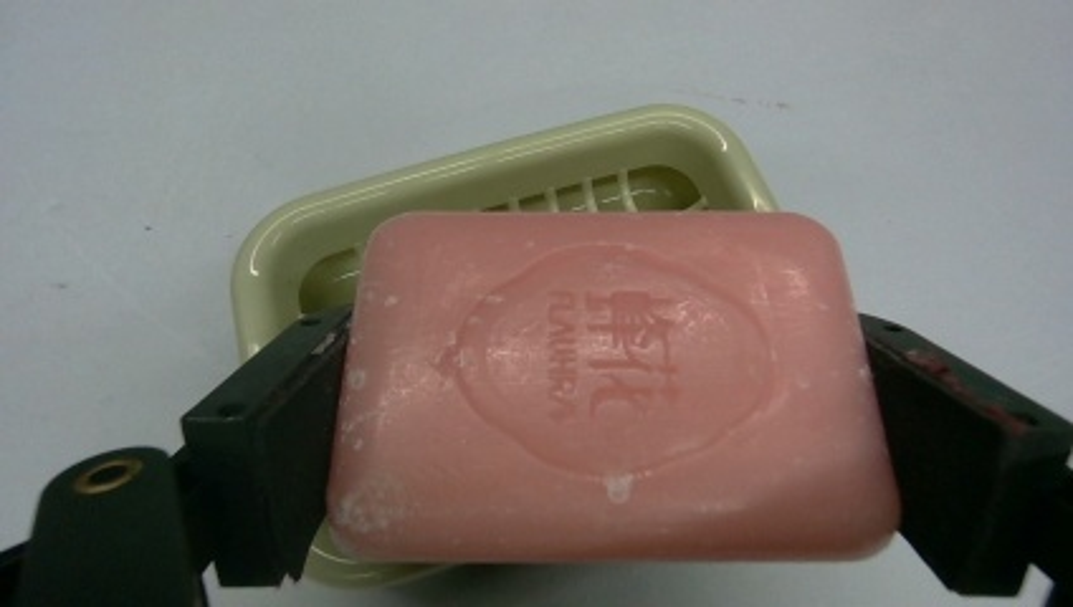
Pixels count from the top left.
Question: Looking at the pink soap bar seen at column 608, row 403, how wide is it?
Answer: 4.7 cm

